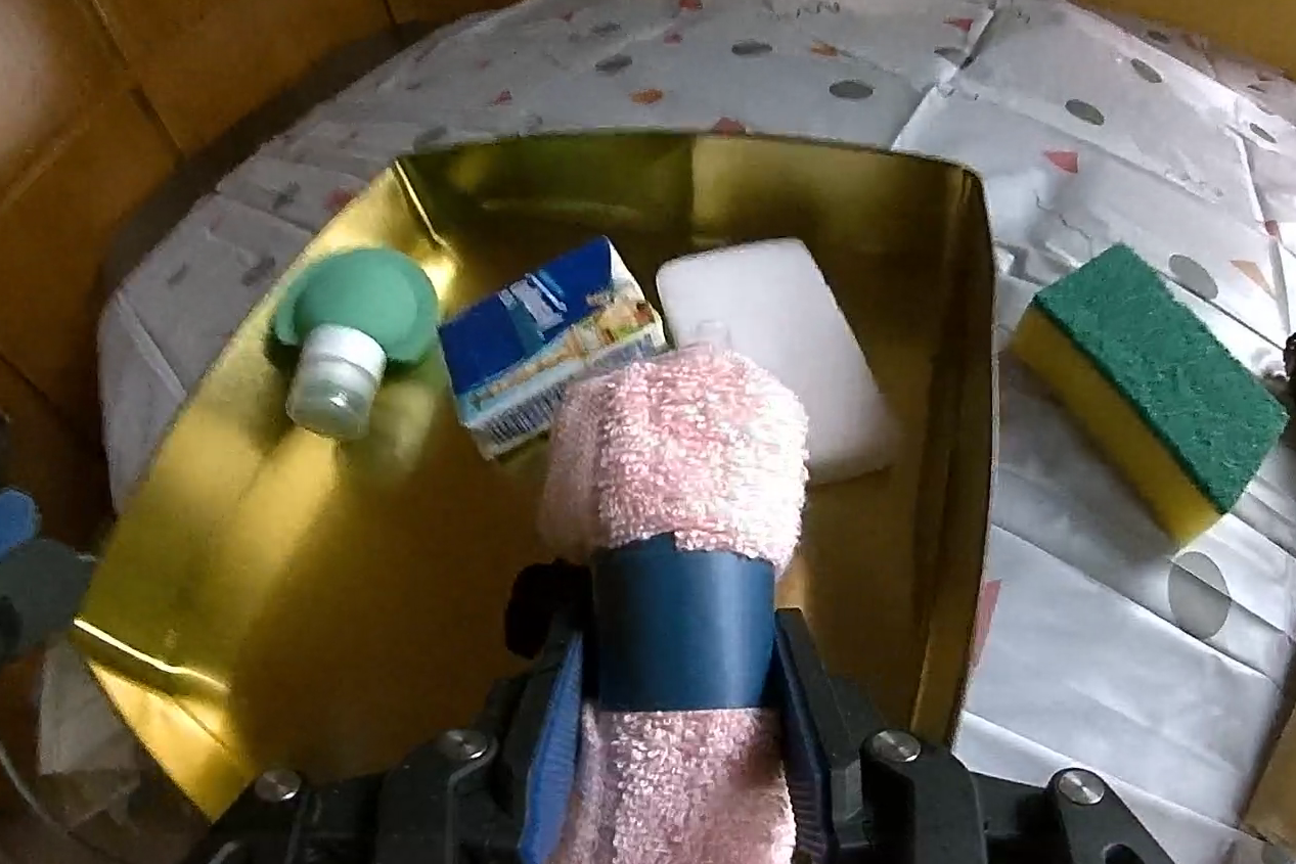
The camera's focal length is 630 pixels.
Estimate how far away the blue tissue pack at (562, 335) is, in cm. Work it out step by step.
True size: about 7.3 cm
Edge pixels: (455, 403), (640, 287)
Apparent size = sqrt((640 - 455)^2 + (403 - 287)^2) = 218 px
Distance = focal length * true size / apparent size = 630 * 7.3 / 218 = 21.1 cm
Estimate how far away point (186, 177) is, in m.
0.57
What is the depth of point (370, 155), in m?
0.39
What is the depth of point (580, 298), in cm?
20.9
